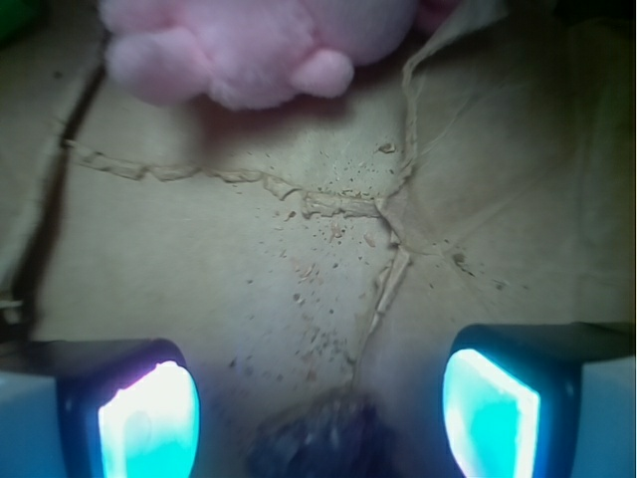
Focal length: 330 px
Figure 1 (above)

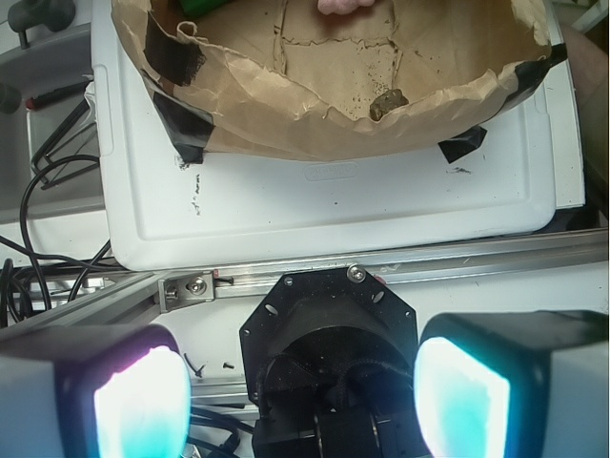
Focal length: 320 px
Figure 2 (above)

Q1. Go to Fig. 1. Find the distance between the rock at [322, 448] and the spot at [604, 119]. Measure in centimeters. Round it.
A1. I get 13 cm.

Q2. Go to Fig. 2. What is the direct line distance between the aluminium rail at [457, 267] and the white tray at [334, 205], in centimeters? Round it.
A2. Roughly 12 cm.

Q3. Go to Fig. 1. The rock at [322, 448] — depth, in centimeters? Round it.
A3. Estimated at 9 cm.

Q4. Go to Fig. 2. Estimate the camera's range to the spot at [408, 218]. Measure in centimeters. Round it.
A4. About 27 cm from the camera.

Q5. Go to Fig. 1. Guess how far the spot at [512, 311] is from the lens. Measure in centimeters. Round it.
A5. About 9 cm.

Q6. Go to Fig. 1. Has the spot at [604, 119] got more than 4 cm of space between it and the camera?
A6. Yep

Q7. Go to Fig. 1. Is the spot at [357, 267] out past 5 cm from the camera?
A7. Yep

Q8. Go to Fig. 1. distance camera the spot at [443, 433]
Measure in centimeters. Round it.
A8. That's 9 cm.

